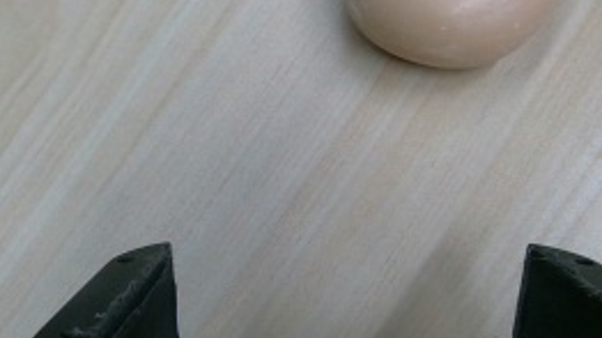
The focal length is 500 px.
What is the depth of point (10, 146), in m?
0.140
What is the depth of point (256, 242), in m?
0.132
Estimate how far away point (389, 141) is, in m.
0.134
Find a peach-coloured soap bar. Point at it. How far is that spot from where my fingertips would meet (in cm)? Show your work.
Where the fingertips would meet: at (346, 277), depth ≈ 11.4 cm
Peach-coloured soap bar: at (451, 17), depth ≈ 11.4 cm
Ahead = object depth - fingertip depth = 11.4 - 11.4 = 0.0 cm
Right of the fingertips ≈ 2.4 cm
Down from the fingertips ≈ -6.0 cm
Distance = √(ahead² + right² + down²) = √(0.0² + 2.4² + (-6.0)²) = 6.5 cm
